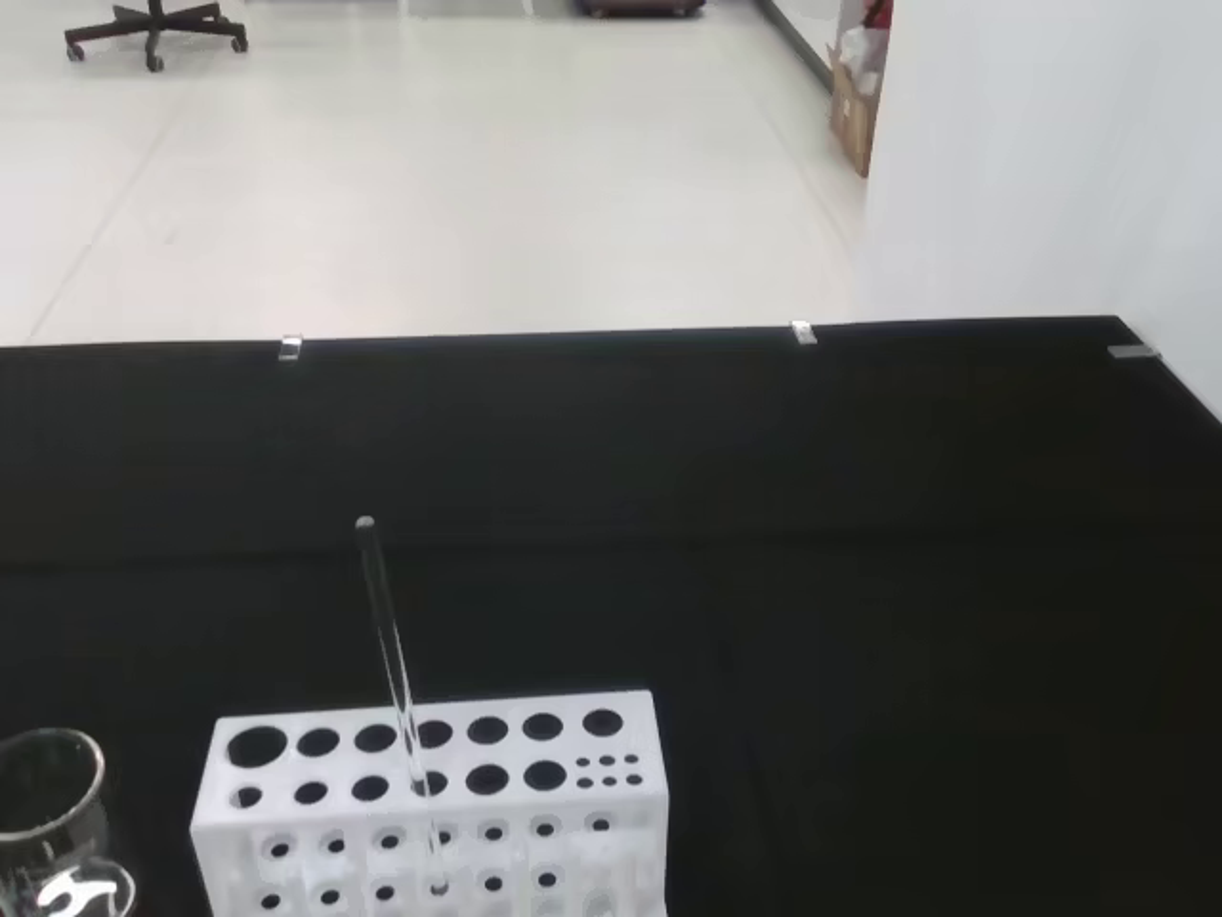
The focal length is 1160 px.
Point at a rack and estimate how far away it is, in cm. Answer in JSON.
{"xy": [434, 805], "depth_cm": 56.3}
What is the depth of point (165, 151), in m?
3.22
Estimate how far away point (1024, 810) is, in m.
0.68
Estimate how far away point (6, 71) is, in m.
3.76
